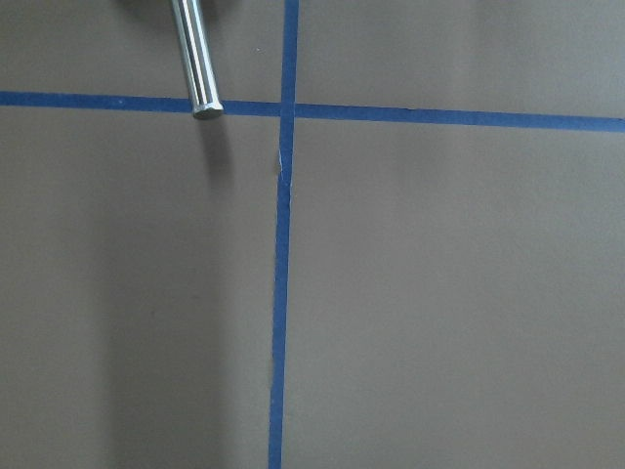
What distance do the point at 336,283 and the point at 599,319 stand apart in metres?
0.204

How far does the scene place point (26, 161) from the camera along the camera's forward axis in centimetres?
32.3

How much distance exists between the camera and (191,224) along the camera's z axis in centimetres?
33.0

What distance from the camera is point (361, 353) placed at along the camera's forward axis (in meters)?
0.339

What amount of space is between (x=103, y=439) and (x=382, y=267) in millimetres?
245

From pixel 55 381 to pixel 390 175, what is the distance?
0.290 meters

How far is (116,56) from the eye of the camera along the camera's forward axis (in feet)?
1.053

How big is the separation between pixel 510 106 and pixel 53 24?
334mm

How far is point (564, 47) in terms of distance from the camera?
0.332 meters

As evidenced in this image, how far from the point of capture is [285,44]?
1.063ft

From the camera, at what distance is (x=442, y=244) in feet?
1.105

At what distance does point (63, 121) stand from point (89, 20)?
0.074 m

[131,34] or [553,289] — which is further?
[553,289]

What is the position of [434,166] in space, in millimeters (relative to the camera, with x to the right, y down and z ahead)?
(89, -49, 333)

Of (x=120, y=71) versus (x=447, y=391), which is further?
(x=447, y=391)

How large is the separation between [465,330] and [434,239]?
7.3cm

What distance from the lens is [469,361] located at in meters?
0.343

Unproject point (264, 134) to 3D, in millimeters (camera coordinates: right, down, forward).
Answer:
(-36, -72, 328)

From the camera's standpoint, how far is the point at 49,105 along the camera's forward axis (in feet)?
1.054

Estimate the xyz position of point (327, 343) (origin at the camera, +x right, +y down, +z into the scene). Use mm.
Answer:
(10, 83, 338)
